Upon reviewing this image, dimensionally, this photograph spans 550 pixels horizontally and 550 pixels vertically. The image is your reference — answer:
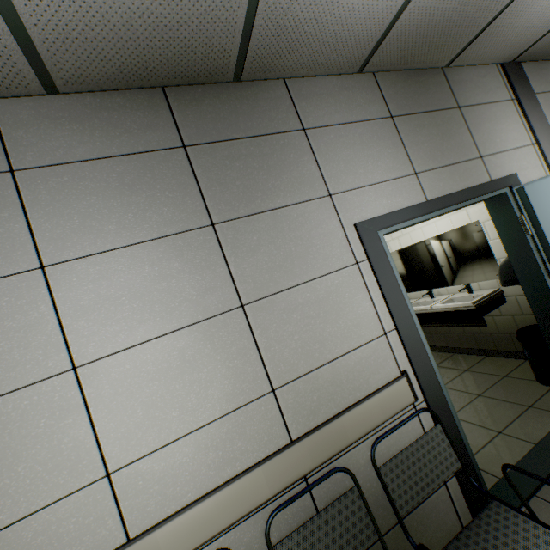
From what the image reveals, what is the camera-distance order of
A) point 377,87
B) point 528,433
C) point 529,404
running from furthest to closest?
1. point 529,404
2. point 528,433
3. point 377,87

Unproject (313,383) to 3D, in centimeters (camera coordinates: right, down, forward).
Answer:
(22, 62, 157)

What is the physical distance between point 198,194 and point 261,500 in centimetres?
161

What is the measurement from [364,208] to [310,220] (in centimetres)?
44

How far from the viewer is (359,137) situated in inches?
79.4

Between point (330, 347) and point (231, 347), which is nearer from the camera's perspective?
point (231, 347)

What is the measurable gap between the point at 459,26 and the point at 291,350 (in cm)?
261

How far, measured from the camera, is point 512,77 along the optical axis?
2.75 metres

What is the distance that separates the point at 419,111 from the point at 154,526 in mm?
3177

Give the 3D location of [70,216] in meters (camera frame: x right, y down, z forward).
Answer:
(-1.00, -0.28, 1.34)

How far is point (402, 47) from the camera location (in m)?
2.01

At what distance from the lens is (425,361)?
1808mm

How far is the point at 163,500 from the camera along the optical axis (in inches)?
49.2

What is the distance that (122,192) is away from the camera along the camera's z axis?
144 centimetres

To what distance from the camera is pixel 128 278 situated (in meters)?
1.37

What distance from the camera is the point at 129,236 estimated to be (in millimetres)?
1407

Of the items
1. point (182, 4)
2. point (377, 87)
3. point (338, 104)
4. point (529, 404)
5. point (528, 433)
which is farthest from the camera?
point (529, 404)

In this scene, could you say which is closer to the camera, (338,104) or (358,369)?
(358,369)

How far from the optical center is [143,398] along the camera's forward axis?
4.25ft

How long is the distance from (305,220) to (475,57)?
2.40m

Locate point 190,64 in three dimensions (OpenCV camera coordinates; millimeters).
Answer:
(-468, -1163, 1521)

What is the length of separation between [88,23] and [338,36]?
4.47 feet

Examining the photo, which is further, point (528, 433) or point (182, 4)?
point (528, 433)
